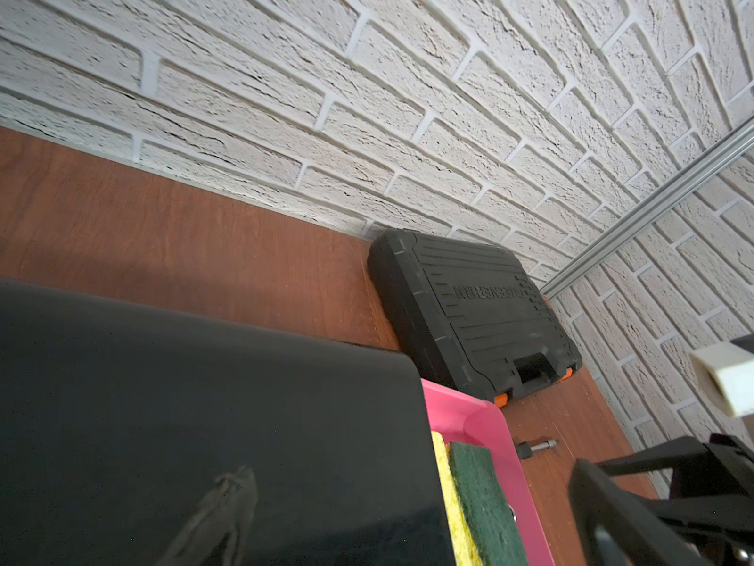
If the black tool case near (x=484, y=338) moves to the left, does it get farther from the gripper? no
In the frame, are the jaws right or left of the green-topped sponge? left
Does the green-topped sponge need to move down or up in the image so that it reaches the black tool case near (x=484, y=338)? up
to bring the black tool case near (x=484, y=338) to the green-topped sponge, closer to camera or farther from camera? closer
